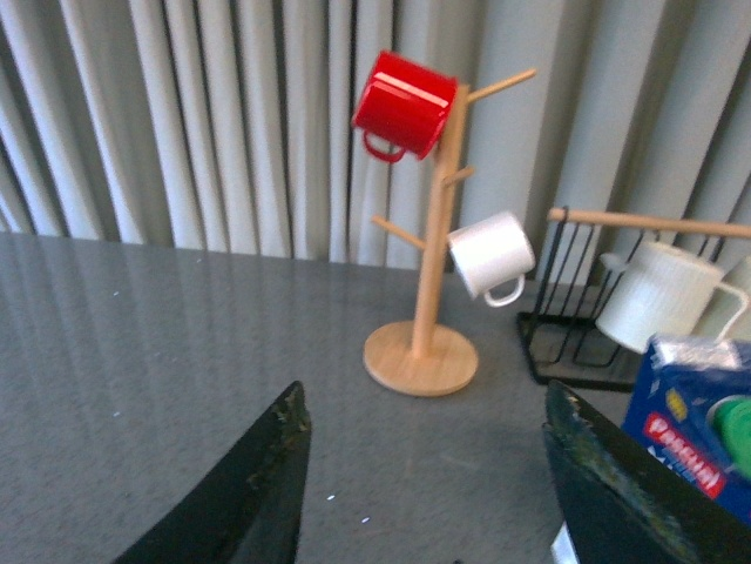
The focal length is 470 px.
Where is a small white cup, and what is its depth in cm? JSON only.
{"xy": [493, 256], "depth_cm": 42.6}
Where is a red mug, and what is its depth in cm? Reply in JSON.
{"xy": [401, 103], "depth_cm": 35.1}
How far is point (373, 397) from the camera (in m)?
0.46
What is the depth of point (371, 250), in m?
0.71
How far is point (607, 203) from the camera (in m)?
0.64
